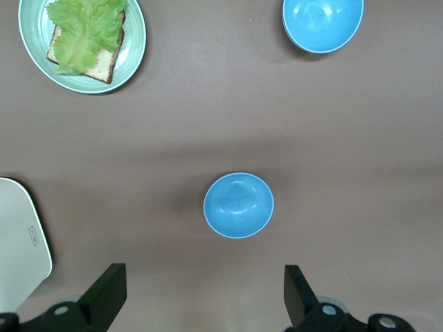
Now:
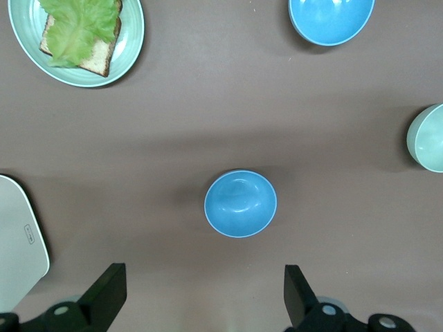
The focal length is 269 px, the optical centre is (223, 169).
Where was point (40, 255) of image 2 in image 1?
[43, 257]
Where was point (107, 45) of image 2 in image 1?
[111, 53]
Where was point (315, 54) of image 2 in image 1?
[309, 61]
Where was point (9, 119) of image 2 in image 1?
[16, 124]
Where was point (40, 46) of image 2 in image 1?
[47, 55]
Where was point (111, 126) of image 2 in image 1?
[113, 130]
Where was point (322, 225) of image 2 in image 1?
[318, 226]
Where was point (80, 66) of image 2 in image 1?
[85, 74]
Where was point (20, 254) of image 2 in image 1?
[24, 255]
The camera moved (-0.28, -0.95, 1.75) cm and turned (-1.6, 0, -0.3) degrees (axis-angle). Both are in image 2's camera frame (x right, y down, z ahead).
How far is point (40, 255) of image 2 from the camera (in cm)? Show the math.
Match in image 1: (43, 257)
Lens distortion: small
Without the rotation = (43, 257) rotated by (1.6, 0, 0.3) degrees = (44, 248)
Shift in y = 248 - 255 = -7 px, too small to triangulate
Estimated depth ≈ 52.2 cm
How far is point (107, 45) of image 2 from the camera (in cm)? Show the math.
Match in image 1: (111, 53)
Lens distortion: small
Without the rotation = (111, 53) rotated by (1.6, 0, 0.3) degrees = (110, 43)
Shift in x = 110 - 107 = 3 px, too small to triangulate
Estimated depth ≈ 42.9 cm
